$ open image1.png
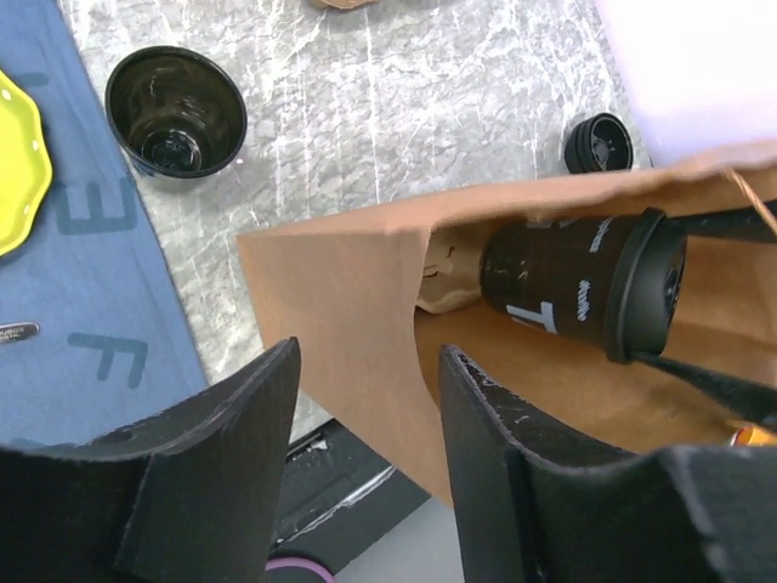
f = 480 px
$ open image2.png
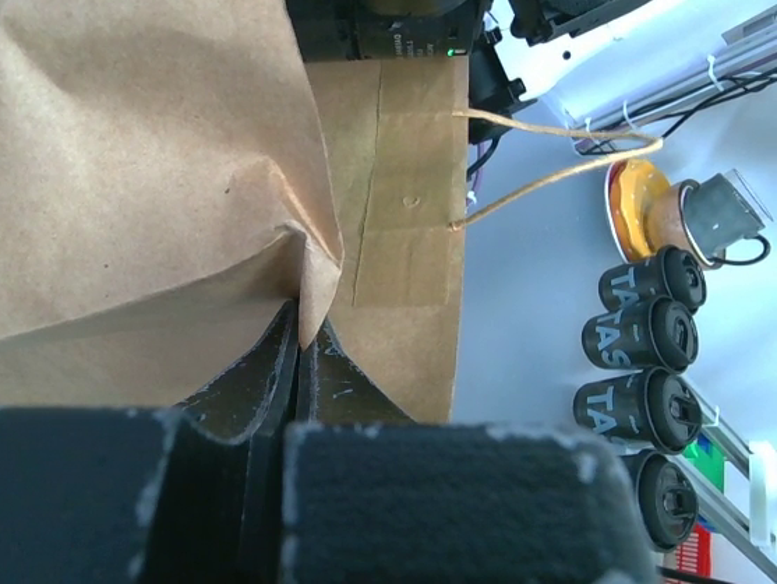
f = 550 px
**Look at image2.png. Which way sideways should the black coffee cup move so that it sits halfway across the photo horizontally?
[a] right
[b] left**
b

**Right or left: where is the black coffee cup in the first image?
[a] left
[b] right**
b

